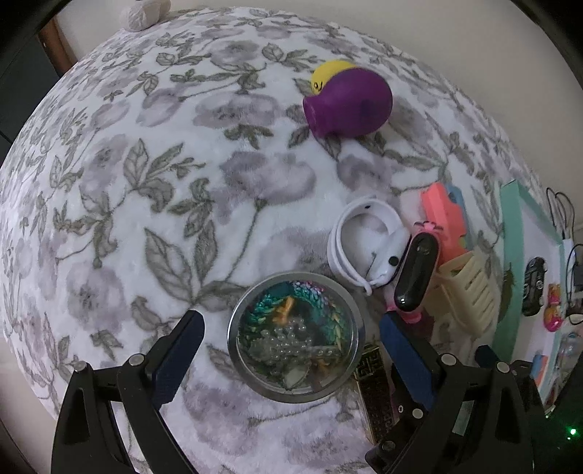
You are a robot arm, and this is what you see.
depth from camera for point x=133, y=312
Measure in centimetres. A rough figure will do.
roughly 12 cm

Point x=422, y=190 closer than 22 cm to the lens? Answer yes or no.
yes

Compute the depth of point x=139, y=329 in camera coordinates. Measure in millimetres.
roughly 120 mm

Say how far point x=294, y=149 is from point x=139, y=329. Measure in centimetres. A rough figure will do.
roughly 17 cm

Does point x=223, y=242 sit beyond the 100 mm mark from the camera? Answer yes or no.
yes

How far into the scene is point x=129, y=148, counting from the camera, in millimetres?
roughly 144 mm

